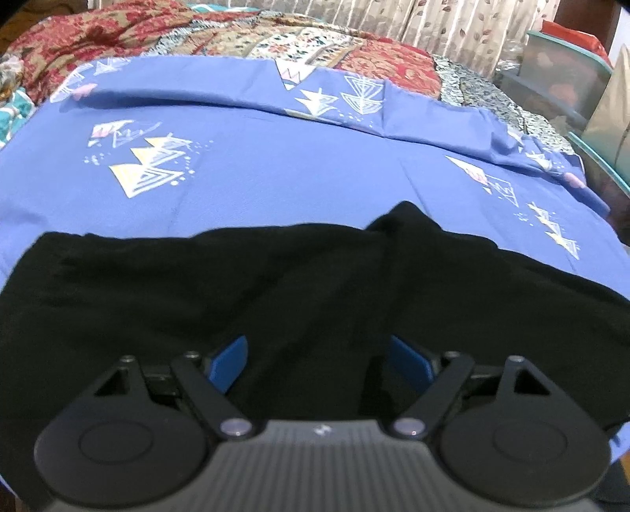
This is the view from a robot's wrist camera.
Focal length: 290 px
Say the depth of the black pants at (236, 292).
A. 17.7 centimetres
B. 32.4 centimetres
A

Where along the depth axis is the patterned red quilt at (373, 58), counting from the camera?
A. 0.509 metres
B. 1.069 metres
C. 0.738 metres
A

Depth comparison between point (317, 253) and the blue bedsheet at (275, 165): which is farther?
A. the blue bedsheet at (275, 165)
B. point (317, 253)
A

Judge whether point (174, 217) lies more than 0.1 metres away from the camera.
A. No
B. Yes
B

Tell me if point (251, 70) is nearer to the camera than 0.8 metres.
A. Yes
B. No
A

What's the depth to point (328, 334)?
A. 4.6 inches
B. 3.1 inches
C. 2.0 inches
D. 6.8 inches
D

